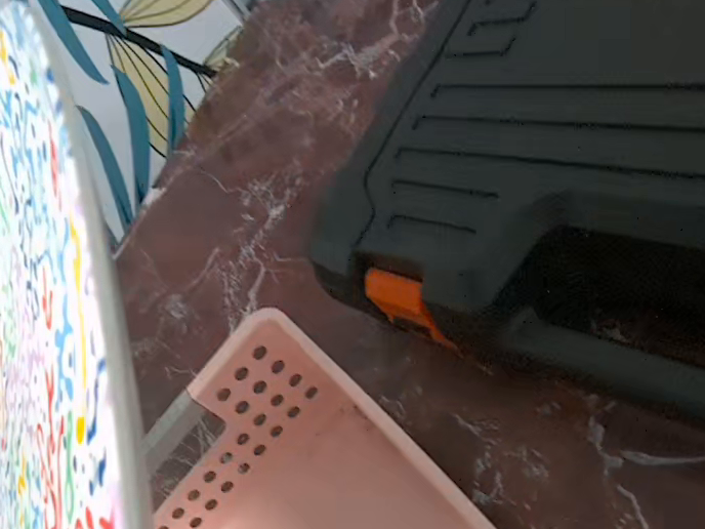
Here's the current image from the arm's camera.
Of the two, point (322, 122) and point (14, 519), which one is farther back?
point (322, 122)
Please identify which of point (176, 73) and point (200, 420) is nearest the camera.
point (200, 420)
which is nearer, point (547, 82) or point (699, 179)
point (699, 179)
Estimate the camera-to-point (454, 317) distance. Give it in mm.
roughly 333 mm
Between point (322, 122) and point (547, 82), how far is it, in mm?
roughly 246 mm
